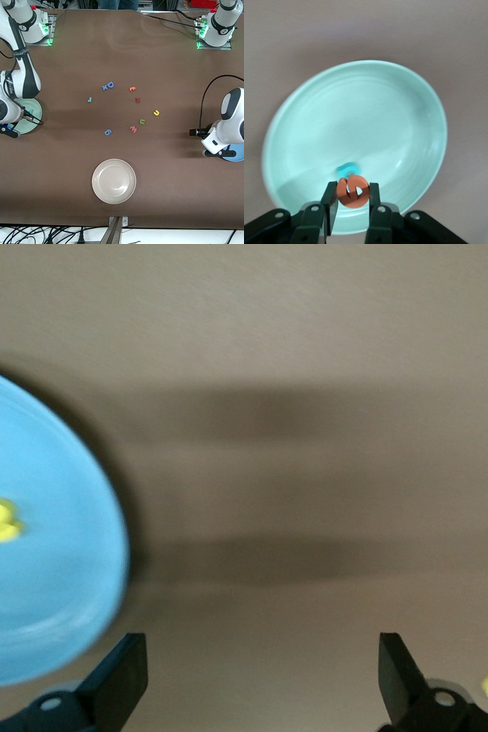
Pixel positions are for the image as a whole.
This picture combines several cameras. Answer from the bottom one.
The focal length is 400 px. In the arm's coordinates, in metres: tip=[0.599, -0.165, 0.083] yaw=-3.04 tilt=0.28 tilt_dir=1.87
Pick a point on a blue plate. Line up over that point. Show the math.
Blue plate: pixel (51, 579)
Going straight down, the gripper lands at: (263, 542)
Error right in the picture ≈ -0.129 m
Error up in the picture ≈ -0.012 m
Picture right, in the arm's axes = (cos(yaw), sin(yaw)) = (cos(-3.04), sin(-3.04)) = (-0.995, -0.101)
Picture up, in the arm's axes = (-sin(yaw), cos(yaw)) = (0.101, -0.995)
Move = error right × picture right + error up × picture up = -0.129 × (-0.995, -0.101) + (-0.012) × (0.101, -0.995) = (0.127, 0.025) m
Goal = tip + move = (0.599, -0.165) + (0.127, 0.025) = (0.726, -0.140) m
Distance to move = √(0.127² + 0.025²) = 0.129 m
Already lined up (within 0.02 m)? 0.129 ≥ 0.02, so no
